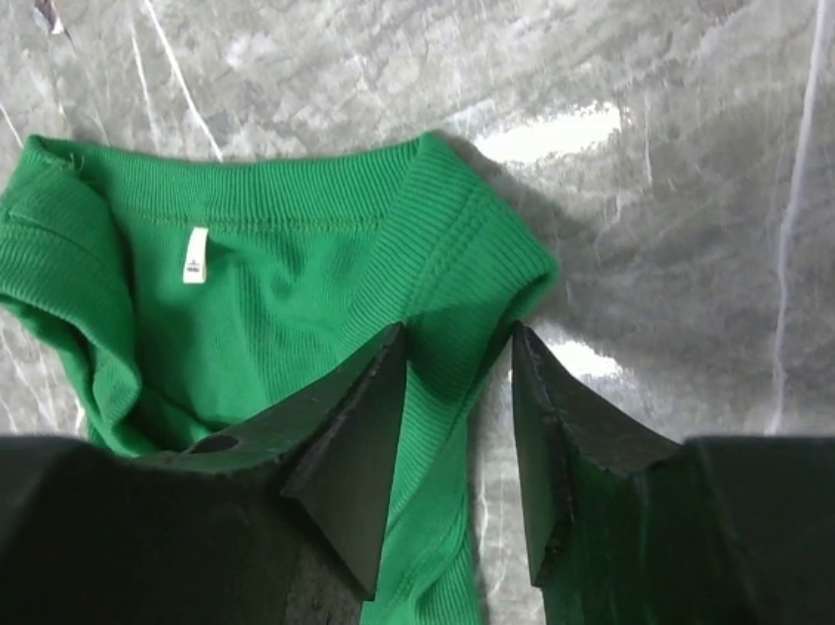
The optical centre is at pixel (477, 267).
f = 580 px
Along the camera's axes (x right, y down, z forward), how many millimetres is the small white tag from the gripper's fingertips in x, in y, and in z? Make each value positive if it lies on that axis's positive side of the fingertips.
(-89, -18, 43)
